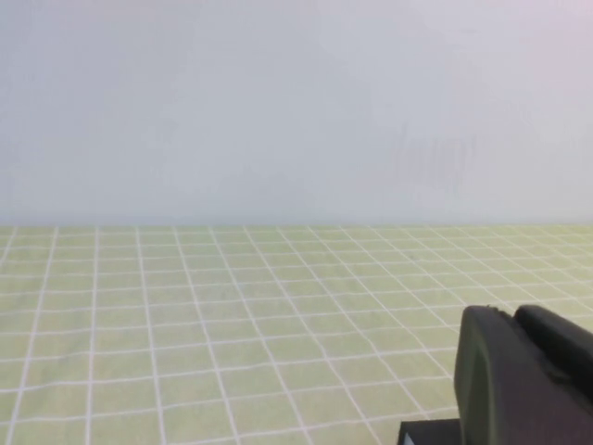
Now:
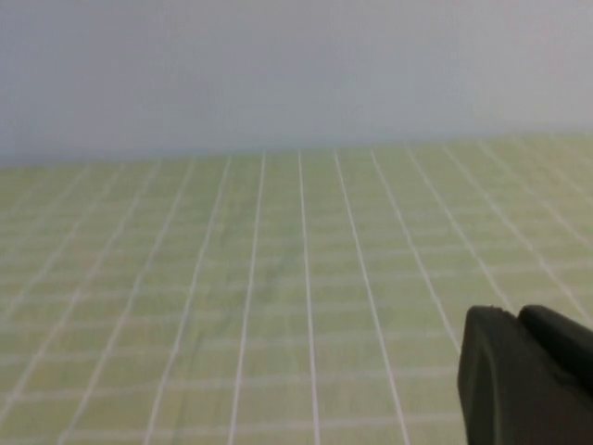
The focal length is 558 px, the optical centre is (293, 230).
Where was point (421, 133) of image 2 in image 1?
[225, 221]
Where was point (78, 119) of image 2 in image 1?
out of view
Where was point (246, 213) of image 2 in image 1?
[27, 299]
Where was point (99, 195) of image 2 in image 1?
out of view
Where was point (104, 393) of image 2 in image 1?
out of view
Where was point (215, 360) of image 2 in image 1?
out of view
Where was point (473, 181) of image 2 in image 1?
[270, 271]
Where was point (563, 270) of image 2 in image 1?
[342, 361]
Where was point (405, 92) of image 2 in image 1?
[210, 181]
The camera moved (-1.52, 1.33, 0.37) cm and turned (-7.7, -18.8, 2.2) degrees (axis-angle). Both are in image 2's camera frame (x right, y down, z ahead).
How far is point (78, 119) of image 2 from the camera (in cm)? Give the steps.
Match in image 1: out of view, so can't triangulate
Estimated depth: about 74.8 cm
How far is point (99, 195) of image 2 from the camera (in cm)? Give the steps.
Match in image 1: out of view, so can't triangulate
Estimated depth: about 66.9 cm
